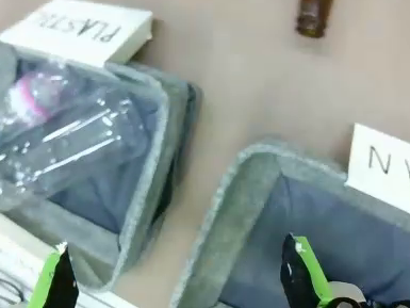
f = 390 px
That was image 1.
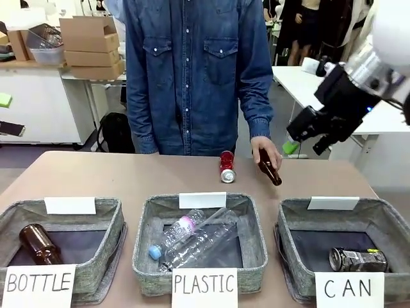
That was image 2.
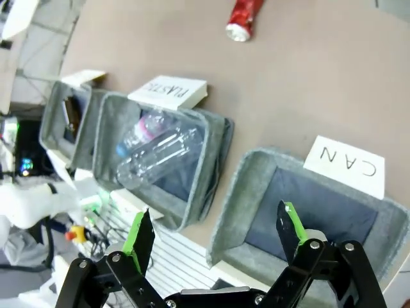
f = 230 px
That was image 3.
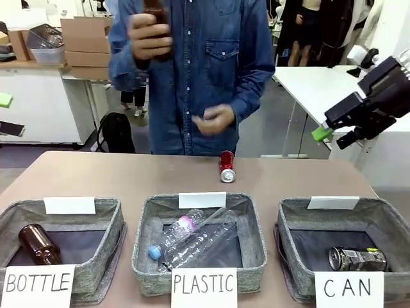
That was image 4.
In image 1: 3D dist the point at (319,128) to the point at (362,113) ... 4.0 centimetres.
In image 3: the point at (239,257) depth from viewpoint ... 36.2 centimetres.
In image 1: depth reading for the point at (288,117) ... 33.0 centimetres.
